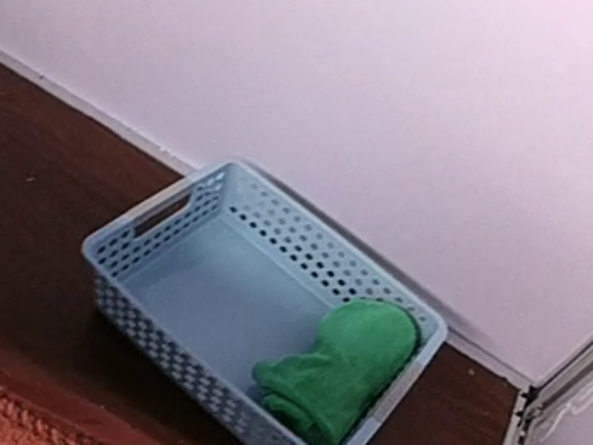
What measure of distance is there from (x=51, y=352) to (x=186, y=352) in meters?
0.14

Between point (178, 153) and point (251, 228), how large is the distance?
170mm

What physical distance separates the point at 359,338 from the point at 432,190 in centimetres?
17.5

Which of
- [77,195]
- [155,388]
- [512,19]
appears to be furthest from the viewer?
[77,195]

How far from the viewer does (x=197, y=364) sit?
1.516ft

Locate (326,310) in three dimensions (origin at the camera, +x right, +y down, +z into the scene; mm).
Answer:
(32, 94, 628)

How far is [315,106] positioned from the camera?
615 mm

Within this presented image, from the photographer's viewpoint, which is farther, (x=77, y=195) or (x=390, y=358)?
(x=77, y=195)

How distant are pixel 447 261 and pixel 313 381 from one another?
0.23 meters

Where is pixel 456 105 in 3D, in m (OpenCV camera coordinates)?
(0.150, -0.113, 0.538)

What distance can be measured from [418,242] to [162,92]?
35.7 cm

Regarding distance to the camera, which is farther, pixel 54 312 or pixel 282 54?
pixel 282 54

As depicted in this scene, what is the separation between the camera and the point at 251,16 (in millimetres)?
596

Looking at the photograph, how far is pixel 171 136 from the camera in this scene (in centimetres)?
73.8

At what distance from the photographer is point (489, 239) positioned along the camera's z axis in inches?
23.36

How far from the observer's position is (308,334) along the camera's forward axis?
599mm

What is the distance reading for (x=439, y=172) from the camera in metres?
0.58

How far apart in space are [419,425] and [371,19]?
1.318 feet

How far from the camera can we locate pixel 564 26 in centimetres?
44.7

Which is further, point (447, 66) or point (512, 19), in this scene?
point (447, 66)

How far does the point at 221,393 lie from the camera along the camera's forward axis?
46.6cm

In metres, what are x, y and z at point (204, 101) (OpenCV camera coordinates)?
(-0.109, -0.143, 0.685)

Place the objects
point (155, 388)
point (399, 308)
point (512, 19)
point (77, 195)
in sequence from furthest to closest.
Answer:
point (77, 195)
point (399, 308)
point (155, 388)
point (512, 19)
